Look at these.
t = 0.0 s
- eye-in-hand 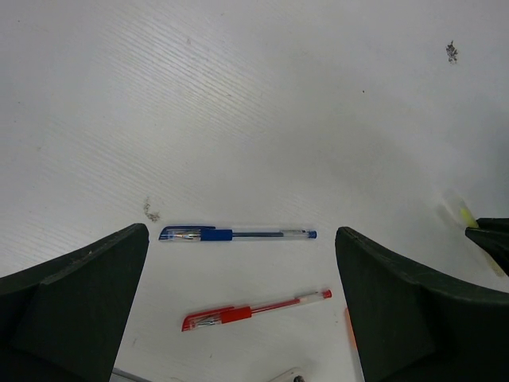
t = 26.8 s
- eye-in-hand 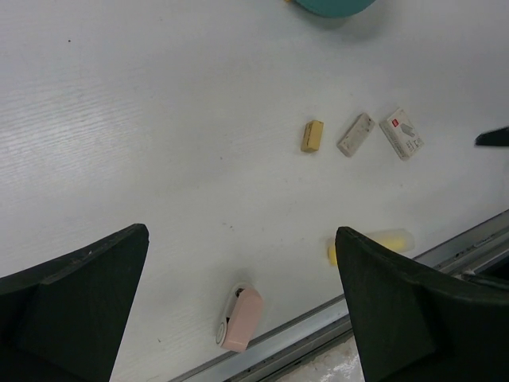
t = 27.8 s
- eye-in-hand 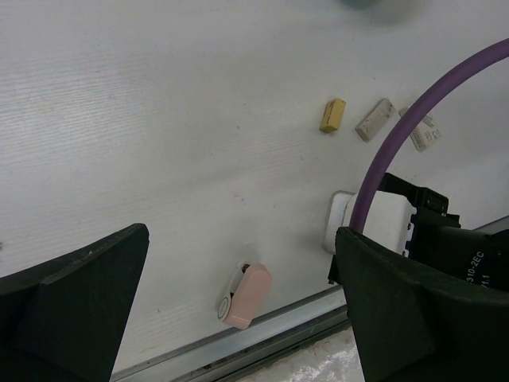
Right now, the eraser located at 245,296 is 15.0 cm from the gripper tips.
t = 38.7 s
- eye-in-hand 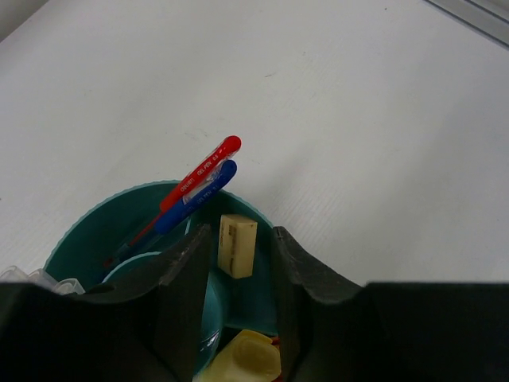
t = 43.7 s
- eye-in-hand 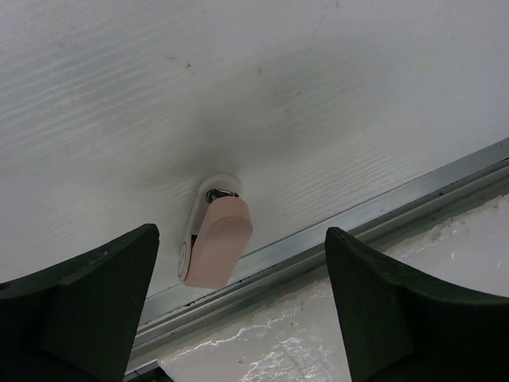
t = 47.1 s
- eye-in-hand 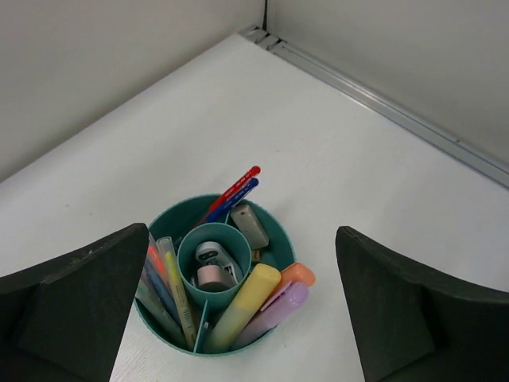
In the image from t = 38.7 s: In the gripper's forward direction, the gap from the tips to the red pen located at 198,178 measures 2.5 cm.
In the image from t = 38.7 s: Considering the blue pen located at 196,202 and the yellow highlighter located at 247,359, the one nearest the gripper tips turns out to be the blue pen.
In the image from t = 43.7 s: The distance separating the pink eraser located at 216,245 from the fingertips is 1.4 cm.
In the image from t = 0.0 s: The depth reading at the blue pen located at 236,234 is 29.0 cm.
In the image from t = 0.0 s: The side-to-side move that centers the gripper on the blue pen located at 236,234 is 0.9 cm to the left.
